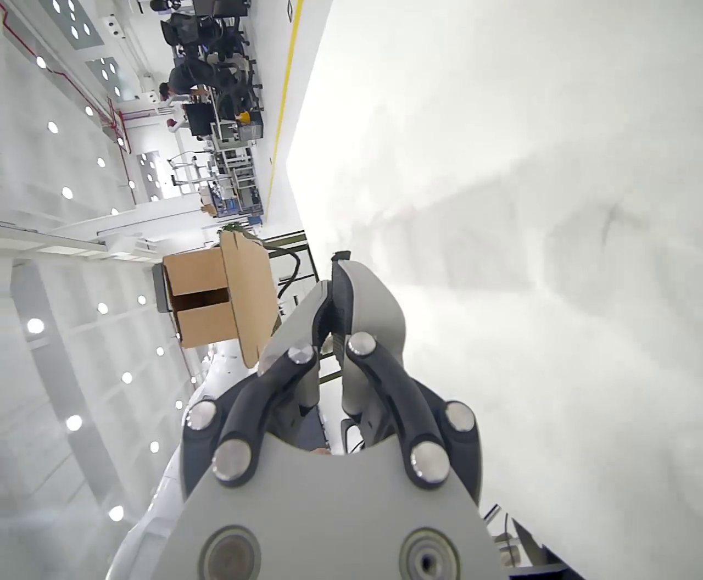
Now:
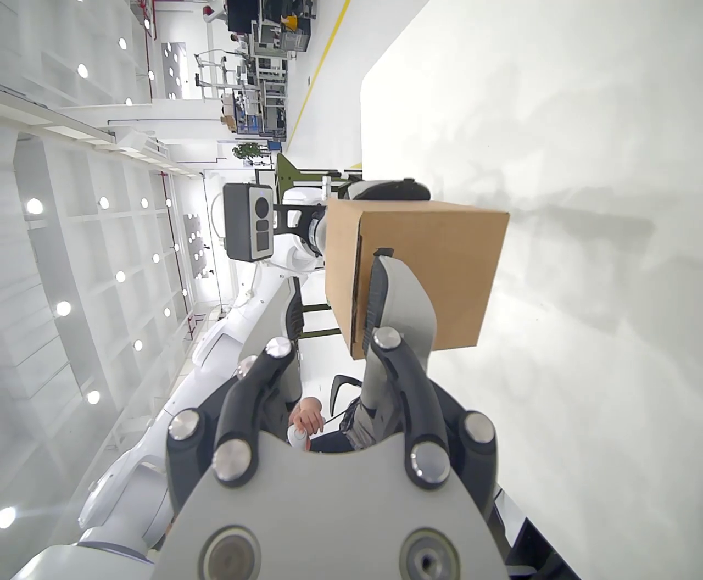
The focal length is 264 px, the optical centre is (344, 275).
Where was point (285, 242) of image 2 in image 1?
hidden
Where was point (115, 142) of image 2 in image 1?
[106, 250]
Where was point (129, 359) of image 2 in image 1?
[146, 464]
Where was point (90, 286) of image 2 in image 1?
[98, 394]
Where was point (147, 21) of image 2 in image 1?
[120, 139]
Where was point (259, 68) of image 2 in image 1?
[227, 159]
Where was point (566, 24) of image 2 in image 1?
[361, 114]
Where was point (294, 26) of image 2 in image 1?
[248, 120]
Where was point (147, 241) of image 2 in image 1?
[149, 336]
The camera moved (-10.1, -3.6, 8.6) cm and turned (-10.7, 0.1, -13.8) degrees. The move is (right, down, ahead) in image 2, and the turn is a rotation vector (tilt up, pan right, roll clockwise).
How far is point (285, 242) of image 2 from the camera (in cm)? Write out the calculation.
Match in image 1: hidden, so can't triangulate
Estimated depth ≈ 37.2 cm
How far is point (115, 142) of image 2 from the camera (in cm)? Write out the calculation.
Match in image 1: (106, 250)
Lens distortion: too large to triangulate
Estimated depth ≈ 374.6 cm
